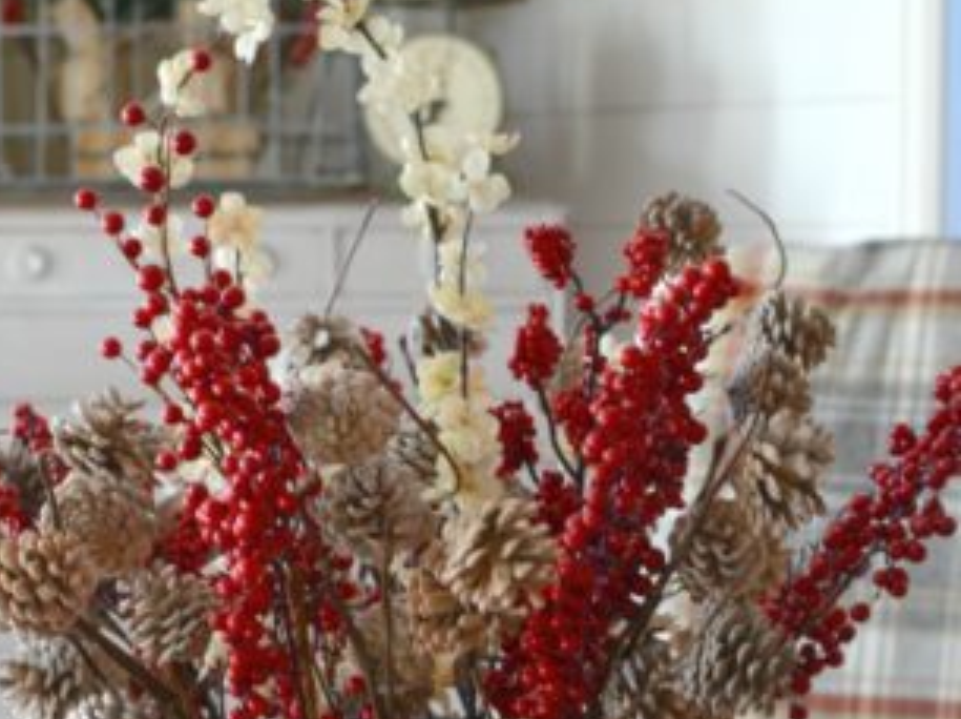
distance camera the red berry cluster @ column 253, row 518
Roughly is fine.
7 ft
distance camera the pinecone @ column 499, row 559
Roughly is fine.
7 ft
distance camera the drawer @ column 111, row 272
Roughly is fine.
16 ft
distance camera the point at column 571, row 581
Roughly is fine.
7 ft
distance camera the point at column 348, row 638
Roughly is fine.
7 ft
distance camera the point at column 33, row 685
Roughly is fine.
7 ft
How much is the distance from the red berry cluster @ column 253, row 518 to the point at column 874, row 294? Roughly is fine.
8 ft
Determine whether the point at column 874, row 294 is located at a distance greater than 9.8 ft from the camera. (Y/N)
Y
